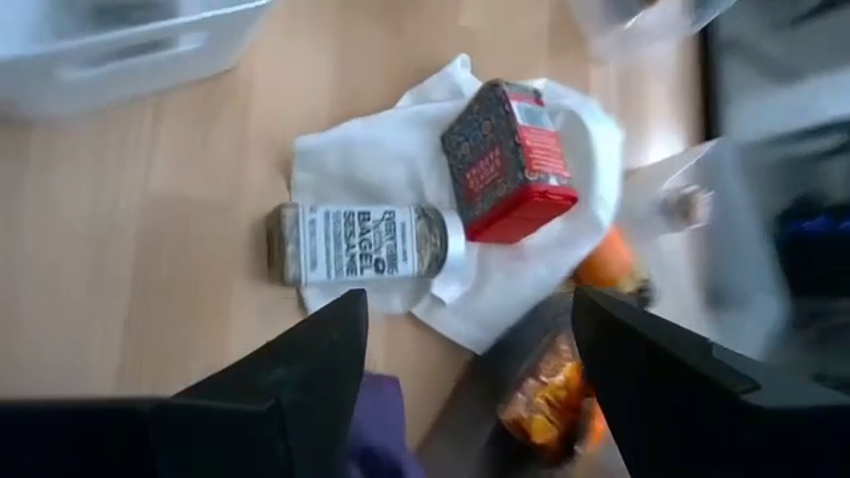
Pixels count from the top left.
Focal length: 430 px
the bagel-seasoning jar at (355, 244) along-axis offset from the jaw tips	11.8 centimetres
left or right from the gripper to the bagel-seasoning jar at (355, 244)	left
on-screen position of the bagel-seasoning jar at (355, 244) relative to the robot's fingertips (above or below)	above
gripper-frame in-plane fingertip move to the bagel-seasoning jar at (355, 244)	left 4.7 centimetres; down 2.8 centimetres
